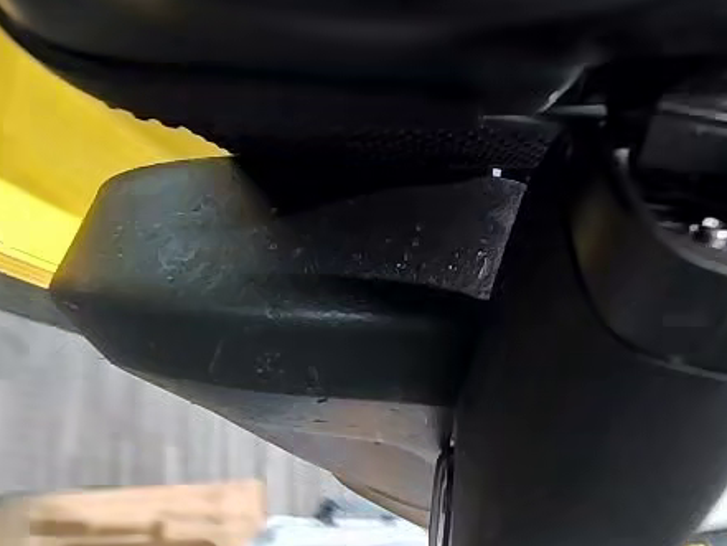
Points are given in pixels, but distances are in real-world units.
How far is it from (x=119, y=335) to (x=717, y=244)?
9.5 centimetres

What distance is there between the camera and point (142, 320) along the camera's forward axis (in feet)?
0.302

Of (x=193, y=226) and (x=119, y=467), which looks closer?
(x=193, y=226)

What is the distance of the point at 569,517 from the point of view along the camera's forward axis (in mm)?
76

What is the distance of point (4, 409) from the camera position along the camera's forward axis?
0.719 m

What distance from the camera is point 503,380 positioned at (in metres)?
0.072

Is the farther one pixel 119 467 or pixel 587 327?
pixel 119 467

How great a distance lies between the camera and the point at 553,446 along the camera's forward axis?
70mm

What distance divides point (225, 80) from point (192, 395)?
0.206ft

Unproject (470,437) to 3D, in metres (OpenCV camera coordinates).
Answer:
(0.018, 0.027, 0.081)

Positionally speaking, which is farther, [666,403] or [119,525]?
[119,525]

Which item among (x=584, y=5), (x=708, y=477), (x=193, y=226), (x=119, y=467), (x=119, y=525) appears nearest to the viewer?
(x=584, y=5)

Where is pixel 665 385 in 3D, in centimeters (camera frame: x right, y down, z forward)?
(3.7, 1.4, 5.7)

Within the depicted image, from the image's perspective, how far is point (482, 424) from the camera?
7.8 centimetres

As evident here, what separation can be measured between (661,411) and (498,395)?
0.073 feet

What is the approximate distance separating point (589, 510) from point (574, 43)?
0.067 metres

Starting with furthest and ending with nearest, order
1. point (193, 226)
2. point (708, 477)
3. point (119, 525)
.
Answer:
point (119, 525), point (193, 226), point (708, 477)

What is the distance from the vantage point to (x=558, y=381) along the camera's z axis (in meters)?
0.065

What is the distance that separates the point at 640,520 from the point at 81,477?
34.14 inches

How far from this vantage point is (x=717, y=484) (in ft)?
0.217

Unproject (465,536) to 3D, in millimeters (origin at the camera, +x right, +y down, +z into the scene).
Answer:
(19, 48, 91)

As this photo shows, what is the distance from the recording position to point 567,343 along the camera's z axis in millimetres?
62

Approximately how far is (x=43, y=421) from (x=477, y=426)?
2.744 feet
